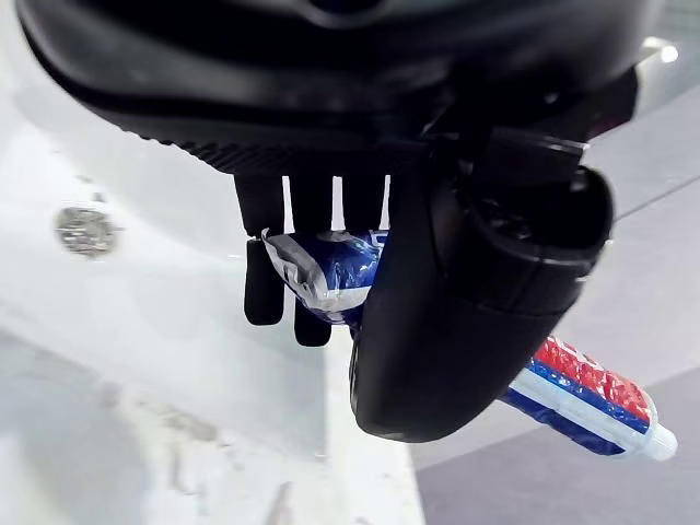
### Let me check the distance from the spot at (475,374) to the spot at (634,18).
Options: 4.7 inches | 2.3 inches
2.3 inches

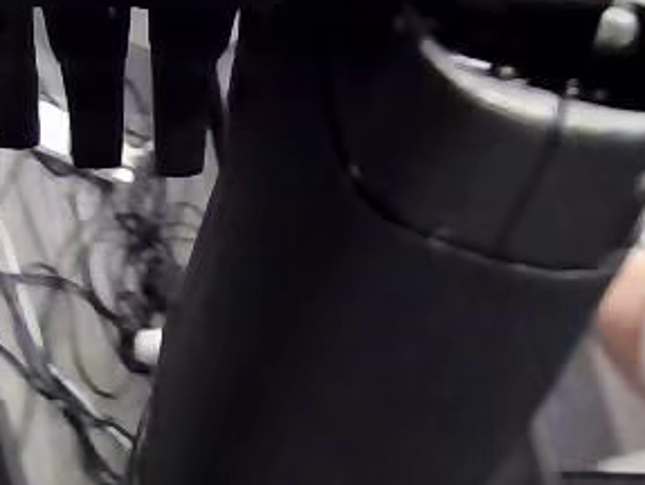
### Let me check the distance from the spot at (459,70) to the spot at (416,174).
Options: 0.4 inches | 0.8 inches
0.4 inches

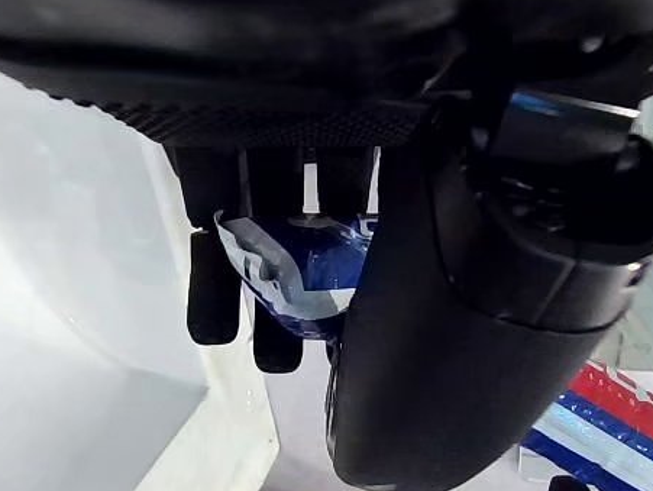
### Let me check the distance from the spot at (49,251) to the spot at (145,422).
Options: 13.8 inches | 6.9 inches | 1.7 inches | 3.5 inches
6.9 inches

